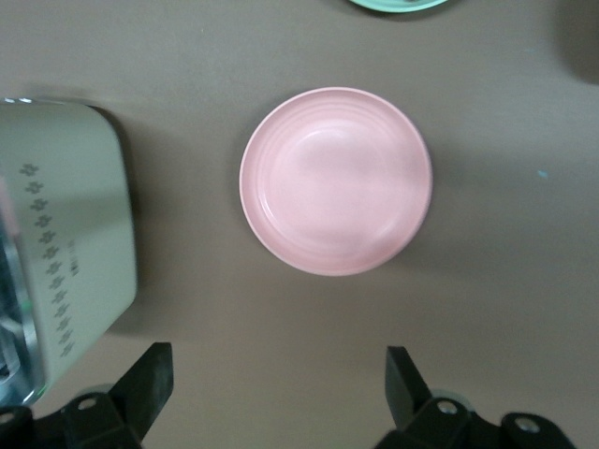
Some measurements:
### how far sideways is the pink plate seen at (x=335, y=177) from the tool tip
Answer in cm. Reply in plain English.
That's 4.6 centimeters to the right.

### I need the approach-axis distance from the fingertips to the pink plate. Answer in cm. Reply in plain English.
It's 23.9 centimeters.

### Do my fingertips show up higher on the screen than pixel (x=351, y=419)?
Yes.

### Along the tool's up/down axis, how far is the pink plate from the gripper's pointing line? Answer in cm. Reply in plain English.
You need 9.7 centimeters up.

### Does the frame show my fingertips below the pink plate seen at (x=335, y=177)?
Yes.

